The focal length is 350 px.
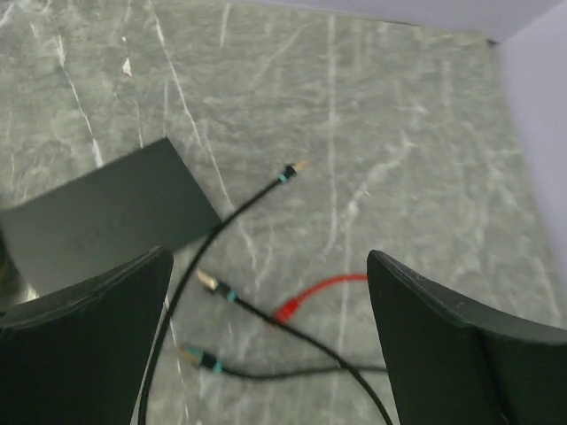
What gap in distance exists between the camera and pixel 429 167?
493 millimetres

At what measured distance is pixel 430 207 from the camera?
1.571ft

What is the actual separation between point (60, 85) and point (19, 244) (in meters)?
0.157

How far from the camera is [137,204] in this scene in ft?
1.013

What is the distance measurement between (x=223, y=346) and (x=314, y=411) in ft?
0.396

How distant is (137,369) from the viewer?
0.116 meters

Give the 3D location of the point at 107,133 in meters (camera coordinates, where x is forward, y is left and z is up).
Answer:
(0.334, 0.170, 0.079)

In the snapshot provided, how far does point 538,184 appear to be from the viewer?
1.938 ft

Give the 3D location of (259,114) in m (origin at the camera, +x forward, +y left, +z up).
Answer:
(0.403, 0.027, 0.116)

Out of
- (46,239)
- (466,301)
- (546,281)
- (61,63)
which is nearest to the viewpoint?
(466,301)

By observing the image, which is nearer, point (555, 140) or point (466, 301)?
point (466, 301)

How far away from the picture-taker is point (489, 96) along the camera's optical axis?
581 millimetres

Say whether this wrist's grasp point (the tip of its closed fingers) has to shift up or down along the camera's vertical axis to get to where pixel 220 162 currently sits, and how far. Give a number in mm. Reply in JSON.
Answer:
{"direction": "up", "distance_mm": 74}

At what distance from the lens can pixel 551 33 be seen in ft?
1.828

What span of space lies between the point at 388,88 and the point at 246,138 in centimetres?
23.6

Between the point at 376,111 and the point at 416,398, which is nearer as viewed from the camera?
the point at 416,398

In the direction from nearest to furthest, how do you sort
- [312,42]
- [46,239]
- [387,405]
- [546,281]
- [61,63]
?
[46,239] < [61,63] < [387,405] < [312,42] < [546,281]

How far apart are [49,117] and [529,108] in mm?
715

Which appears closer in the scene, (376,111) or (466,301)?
(466,301)

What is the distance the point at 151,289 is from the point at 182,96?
0.295 m

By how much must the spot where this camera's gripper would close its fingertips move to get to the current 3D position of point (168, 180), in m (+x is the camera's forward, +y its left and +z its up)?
(0.174, 0.100, 0.050)

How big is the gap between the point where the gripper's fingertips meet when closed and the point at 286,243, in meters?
0.236

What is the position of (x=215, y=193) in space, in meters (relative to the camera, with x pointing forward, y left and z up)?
(0.365, 0.070, 0.022)

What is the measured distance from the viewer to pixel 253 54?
1.365ft

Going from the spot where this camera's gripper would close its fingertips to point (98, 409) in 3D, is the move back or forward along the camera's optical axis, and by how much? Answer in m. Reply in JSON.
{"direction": "back", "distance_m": 0.057}

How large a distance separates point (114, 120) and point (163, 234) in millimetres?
127

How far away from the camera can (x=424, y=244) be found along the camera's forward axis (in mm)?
462
